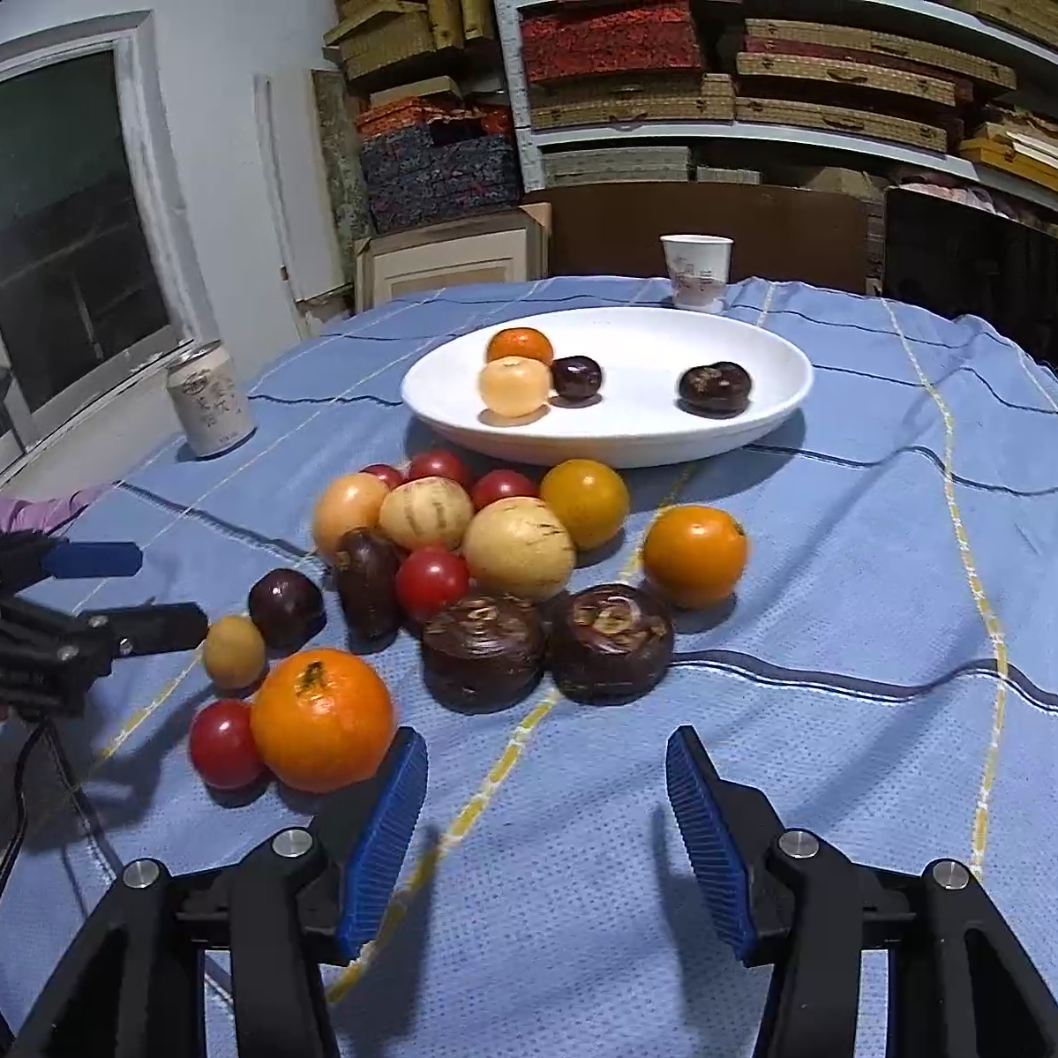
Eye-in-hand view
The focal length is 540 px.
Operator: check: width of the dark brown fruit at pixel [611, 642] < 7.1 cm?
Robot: yes
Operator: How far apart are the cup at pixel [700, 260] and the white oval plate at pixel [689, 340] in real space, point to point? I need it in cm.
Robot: about 17.2 cm
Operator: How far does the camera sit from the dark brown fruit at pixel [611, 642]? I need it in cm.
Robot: about 16.7 cm
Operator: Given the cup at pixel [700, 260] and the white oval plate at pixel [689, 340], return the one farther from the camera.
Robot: the cup
